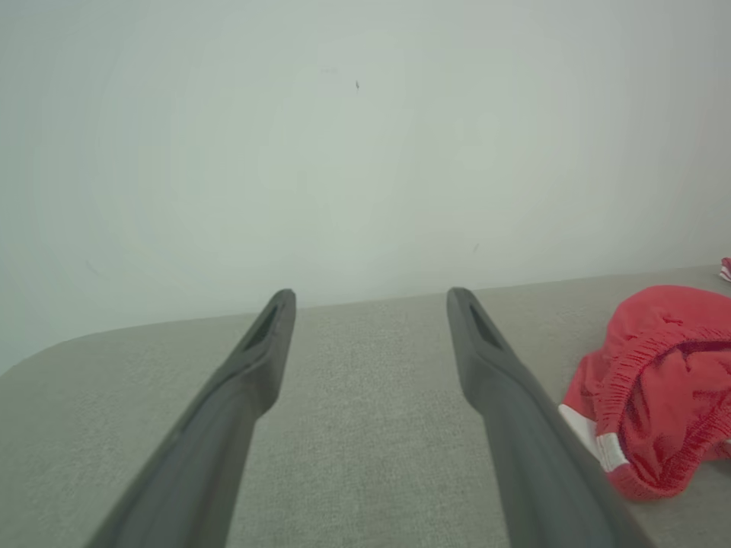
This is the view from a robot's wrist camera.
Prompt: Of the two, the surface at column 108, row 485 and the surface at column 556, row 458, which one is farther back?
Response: The surface at column 108, row 485

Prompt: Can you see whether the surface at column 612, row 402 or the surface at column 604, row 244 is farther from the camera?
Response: The surface at column 604, row 244

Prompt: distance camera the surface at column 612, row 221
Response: 637mm

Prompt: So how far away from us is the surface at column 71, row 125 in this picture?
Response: 470mm

